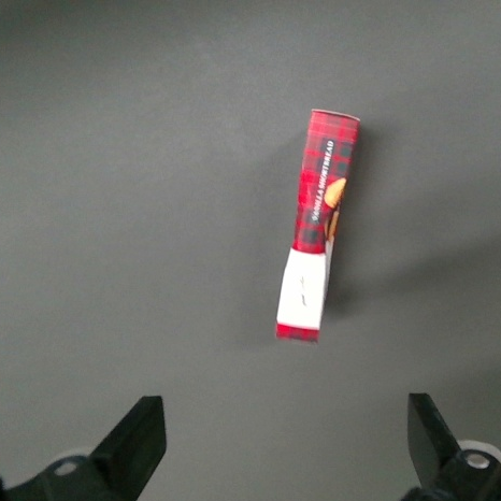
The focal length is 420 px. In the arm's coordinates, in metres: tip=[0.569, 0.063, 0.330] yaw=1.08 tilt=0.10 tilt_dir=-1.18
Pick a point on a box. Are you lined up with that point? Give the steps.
Box: at (318, 226)
Spot straight below the gripper: (314, 265)
Offset right in the picture ~ 0.005 m
Offset up in the picture ~ 0.035 m
Picture right, in the arm's axes = (cos(yaw), sin(yaw)) = (cos(1.08), sin(1.08)) = (0.471, 0.882)
Picture up, in the arm's axes = (-sin(yaw), cos(yaw)) = (-0.882, 0.471)
Move = offset right * picture right + offset up * picture up = 0.005 * (0.471, 0.882) + 0.035 * (-0.882, 0.471) = (-0.029, 0.021) m
New position = tip + move = (0.569, 0.063) + (-0.029, 0.021) = (0.540, 0.084) m
Length of the move = sqrt((-0.029)**2 + 0.021**2) = 0.036 m
Lined up (within 0.02 m)? 0.036 >= 0.02, so no
